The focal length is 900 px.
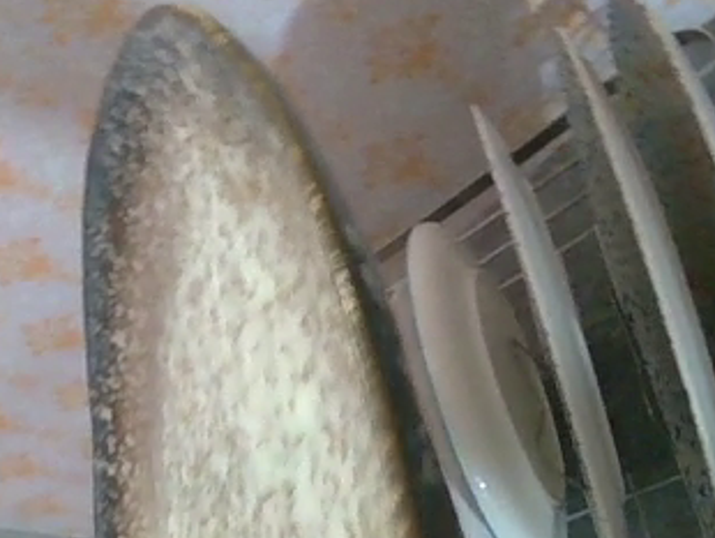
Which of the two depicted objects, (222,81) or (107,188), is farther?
(107,188)

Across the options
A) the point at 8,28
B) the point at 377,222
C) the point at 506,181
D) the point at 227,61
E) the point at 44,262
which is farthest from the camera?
the point at 377,222

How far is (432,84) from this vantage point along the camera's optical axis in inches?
23.85

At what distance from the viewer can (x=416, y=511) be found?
9.7 cm

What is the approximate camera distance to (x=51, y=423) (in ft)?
2.670

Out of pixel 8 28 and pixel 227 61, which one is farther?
pixel 8 28

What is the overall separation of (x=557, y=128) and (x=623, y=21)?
26.7 cm

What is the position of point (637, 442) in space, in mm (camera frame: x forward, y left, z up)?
(560, -169, -106)

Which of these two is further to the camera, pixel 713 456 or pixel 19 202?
pixel 19 202

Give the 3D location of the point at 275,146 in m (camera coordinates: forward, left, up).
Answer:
(0.137, 0.013, 0.018)

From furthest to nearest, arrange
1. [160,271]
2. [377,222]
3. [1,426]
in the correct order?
1. [1,426]
2. [377,222]
3. [160,271]

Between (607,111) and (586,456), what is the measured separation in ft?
0.431

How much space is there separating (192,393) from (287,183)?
103 mm

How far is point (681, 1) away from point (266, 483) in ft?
1.728

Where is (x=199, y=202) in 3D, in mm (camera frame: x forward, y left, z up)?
(198, 35, 15)

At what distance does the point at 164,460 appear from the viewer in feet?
0.848

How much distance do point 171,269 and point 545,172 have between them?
48.0 centimetres

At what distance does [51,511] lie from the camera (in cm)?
94.3

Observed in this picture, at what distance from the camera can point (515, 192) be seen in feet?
1.257

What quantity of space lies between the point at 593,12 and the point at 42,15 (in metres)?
0.334

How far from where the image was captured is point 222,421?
0.198 m

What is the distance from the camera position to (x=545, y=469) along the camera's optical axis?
47.8 cm

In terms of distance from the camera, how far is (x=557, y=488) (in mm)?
482
